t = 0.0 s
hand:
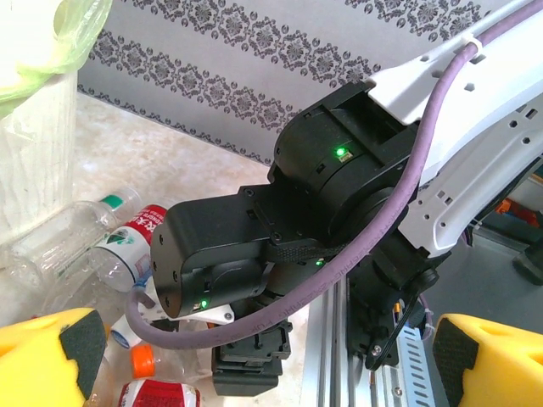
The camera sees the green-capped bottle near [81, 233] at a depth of 38.1 cm.
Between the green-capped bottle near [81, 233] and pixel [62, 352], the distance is 34.6 cm.
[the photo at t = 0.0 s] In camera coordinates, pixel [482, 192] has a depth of 32.8 cm.
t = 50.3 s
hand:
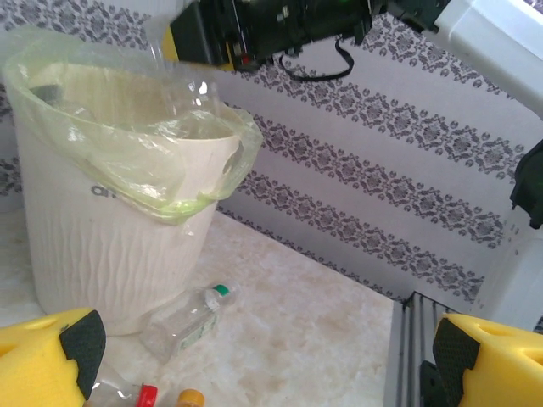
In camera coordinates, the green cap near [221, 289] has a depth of 52.1 cm.
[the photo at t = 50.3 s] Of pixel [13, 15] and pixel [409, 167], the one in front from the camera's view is pixel [13, 15].
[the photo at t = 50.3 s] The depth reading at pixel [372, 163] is 71.1 cm.
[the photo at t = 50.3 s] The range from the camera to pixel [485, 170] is 63.1 cm.
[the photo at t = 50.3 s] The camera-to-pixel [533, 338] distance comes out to 7.4 cm.
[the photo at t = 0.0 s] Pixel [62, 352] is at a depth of 7.7 cm.
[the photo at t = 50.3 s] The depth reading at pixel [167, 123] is 30.0 cm.
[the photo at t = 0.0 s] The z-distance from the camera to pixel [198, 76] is 66.4 cm.
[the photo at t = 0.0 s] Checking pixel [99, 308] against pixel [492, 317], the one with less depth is pixel [99, 308].
